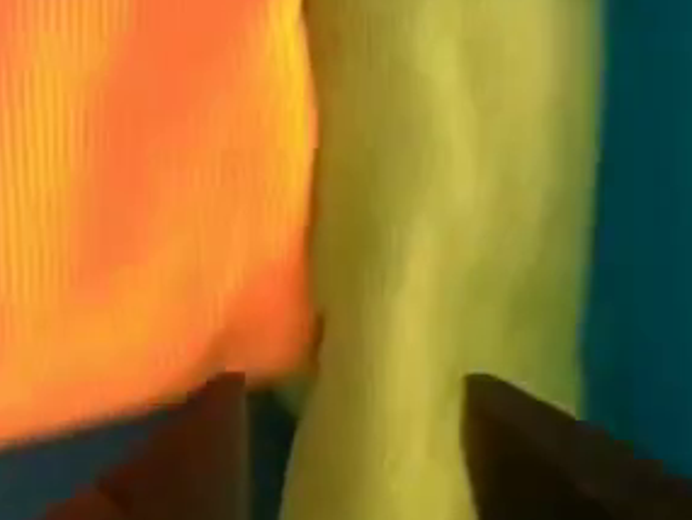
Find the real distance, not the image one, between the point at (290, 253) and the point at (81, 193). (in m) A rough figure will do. 0.04 m
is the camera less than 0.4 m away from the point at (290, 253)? yes
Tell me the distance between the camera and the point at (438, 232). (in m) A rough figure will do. 0.17 m
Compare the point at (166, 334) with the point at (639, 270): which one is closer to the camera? the point at (166, 334)
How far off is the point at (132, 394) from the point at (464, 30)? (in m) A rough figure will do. 0.10 m
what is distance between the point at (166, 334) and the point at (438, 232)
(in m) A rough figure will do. 0.06 m
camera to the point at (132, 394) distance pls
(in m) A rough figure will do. 0.16 m
